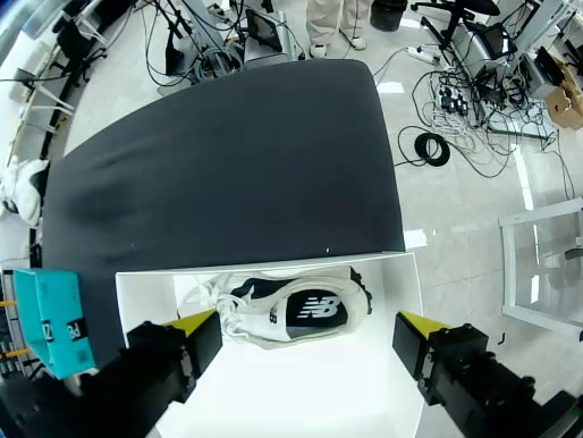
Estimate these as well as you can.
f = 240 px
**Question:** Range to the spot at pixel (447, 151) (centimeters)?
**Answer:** Approximately 106 cm.

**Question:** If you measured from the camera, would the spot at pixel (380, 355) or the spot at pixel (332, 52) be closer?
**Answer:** The spot at pixel (380, 355).

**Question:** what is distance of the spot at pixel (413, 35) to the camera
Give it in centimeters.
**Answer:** Approximately 118 cm.

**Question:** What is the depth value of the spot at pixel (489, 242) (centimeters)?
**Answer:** Approximately 96 cm.

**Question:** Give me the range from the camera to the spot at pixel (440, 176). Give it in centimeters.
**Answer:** Approximately 105 cm.

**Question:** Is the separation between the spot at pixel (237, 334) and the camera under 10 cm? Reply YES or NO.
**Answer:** NO.

